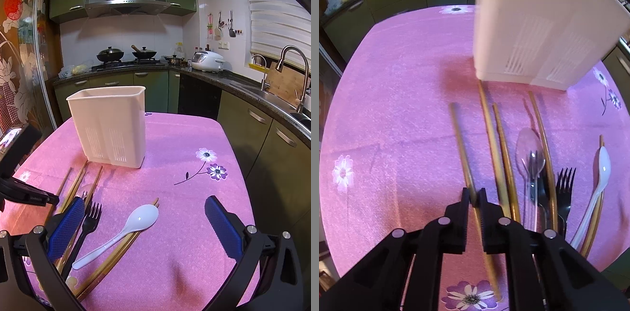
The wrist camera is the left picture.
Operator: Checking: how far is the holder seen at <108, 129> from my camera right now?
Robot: 0.251m
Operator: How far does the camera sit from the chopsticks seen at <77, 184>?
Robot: 0.266m
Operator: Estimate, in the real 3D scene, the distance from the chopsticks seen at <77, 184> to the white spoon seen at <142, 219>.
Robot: 0.155m
